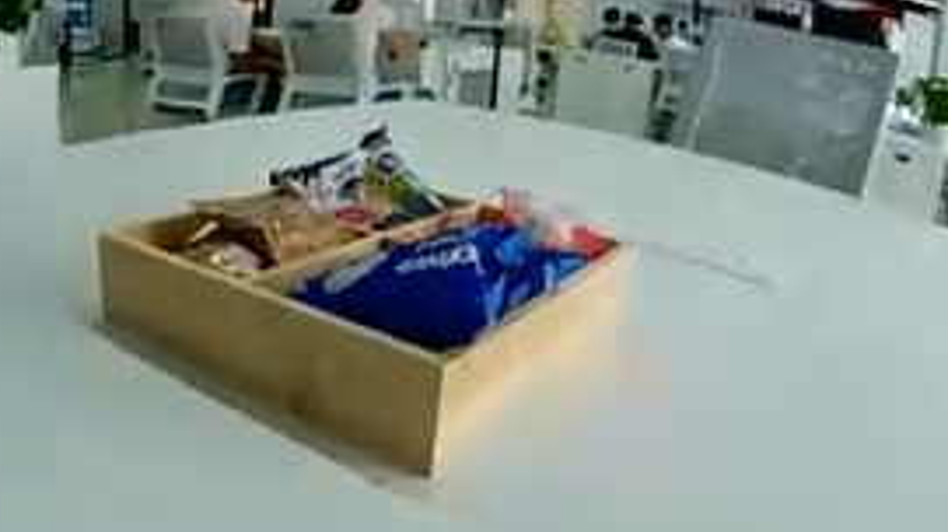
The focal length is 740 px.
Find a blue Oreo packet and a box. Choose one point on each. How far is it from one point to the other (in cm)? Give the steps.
Blue Oreo packet: at (435, 292), depth: about 26.4 cm
Box: at (379, 393), depth: about 26.5 cm
Offset across the image: about 4.2 cm
Depth offset = 26.5 - 26.4 = 0.1 cm
Straight-line distance = sqrt(offset across the image^2 + depth offset^2) = sqrt(4.2^2 + 0.1^2) = 4.2 cm
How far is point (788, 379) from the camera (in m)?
0.352
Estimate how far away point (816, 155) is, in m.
1.149
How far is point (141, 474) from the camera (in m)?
0.254
